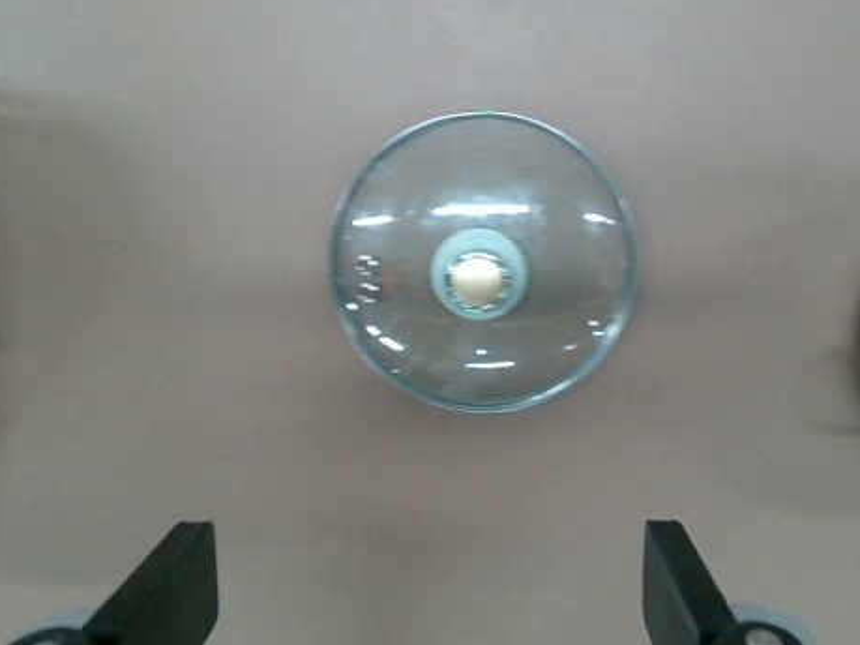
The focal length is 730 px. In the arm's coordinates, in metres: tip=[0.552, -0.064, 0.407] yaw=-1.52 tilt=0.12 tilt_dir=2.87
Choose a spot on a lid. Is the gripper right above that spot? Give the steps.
Lid: at (482, 240)
Where the gripper would land: (485, 234)
Gap right in the image ≈ -0.002 m
Gap up in the image ≈ -0.005 m
Image right, in the arm's axes = (cos(yaw), sin(yaw)) = (cos(-1.52), sin(-1.52)) = (0.051, -0.999)
Image up, in the arm's axes = (-sin(yaw), cos(yaw)) = (0.999, 0.051)
Move = gap right × image right + gap up × image up = -0.002 × (0.051, -0.999) + (-0.005) × (0.999, 0.051) = (-0.005, 0.002) m
New position = tip + move = (0.552, -0.064) + (-0.005, 0.002) = (0.547, -0.062) m
Distance to move = √((-0.005)² + 0.002²) = 0.005 m
Lined up (within 0.02 m)? 0.005 < 0.02, so yes
